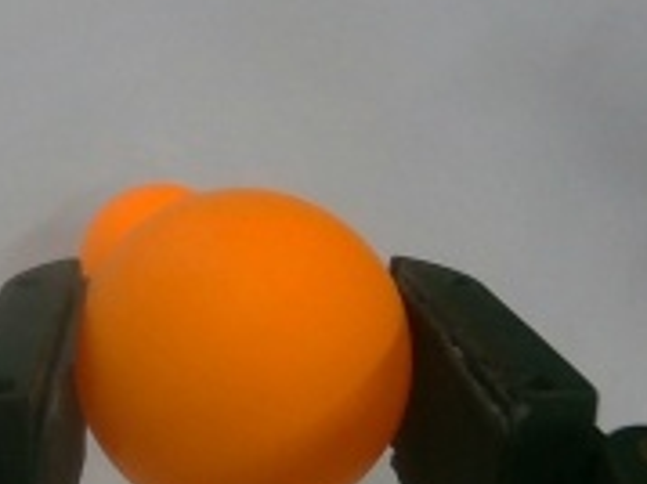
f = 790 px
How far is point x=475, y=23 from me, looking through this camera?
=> It's 35.6 cm away.
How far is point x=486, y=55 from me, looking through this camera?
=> It's 34.5 cm away.
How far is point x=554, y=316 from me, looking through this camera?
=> It's 27.0 cm away.
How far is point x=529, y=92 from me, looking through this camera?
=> It's 34.1 cm away.
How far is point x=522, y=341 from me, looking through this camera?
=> It's 7.4 cm away.
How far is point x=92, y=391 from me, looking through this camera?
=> It's 8.6 cm away.
